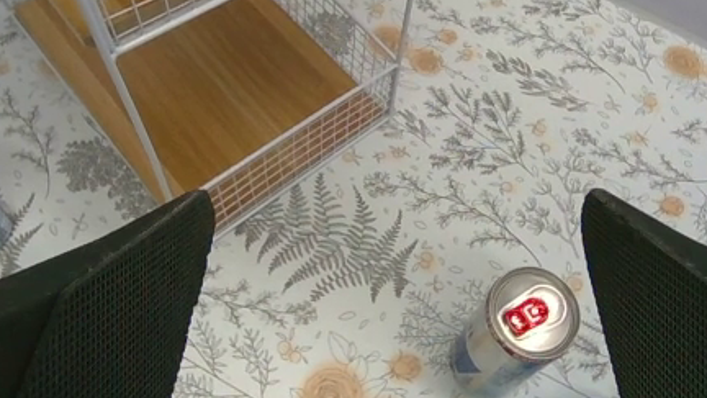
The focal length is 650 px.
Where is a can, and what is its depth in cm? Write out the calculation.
Pixel: (522, 330)
Edges: (477, 310), (550, 362)
Size in the image = √((550 - 477)² + (362 - 310)²) = 90 px
True size ≈ 4.7 cm
Distance from the camera = focal length × true size / size in the image = 650 × 4.7 / 90 = 33.9 cm
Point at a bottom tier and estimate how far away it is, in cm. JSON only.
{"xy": [257, 89], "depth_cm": 55.1}
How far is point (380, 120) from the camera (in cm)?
55.9
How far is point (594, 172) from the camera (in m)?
0.556
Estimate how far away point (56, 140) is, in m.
0.521
